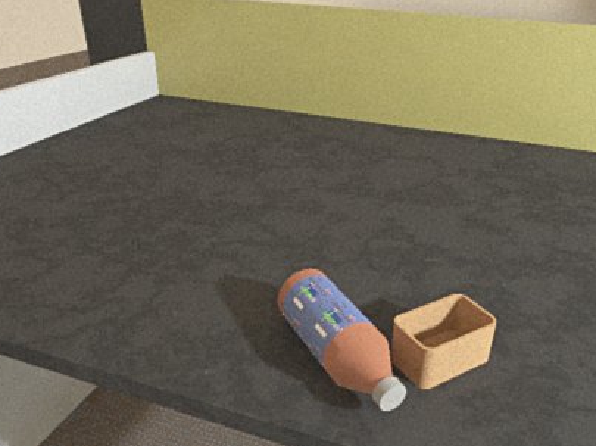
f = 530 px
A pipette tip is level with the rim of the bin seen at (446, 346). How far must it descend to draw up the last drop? 0.05 meters
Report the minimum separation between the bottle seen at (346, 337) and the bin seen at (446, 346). 0.02 meters
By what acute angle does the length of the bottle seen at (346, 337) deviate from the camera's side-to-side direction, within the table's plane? 64°
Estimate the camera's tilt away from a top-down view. 62°
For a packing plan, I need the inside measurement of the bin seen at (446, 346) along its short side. 0.06 meters
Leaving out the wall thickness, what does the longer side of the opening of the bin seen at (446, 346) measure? 0.10 meters
